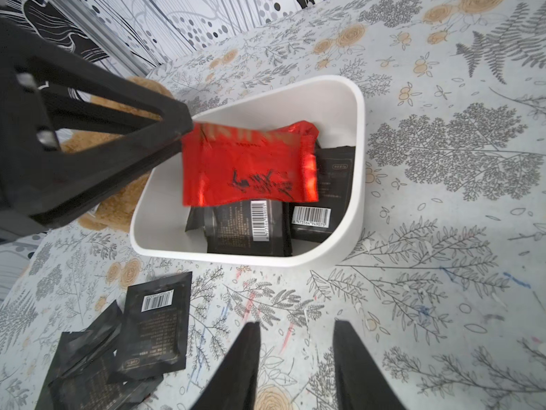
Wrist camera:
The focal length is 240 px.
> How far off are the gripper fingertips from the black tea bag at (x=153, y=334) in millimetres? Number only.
225
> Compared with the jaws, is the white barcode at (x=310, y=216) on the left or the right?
right
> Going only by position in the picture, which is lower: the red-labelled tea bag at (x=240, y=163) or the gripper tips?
the gripper tips
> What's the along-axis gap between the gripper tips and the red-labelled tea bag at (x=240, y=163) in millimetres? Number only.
104
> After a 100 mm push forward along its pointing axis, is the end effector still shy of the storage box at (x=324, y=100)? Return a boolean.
true
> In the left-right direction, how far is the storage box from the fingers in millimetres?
25 right
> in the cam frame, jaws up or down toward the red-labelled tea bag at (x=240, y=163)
up
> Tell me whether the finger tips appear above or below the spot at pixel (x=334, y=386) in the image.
above
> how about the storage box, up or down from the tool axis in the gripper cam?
up
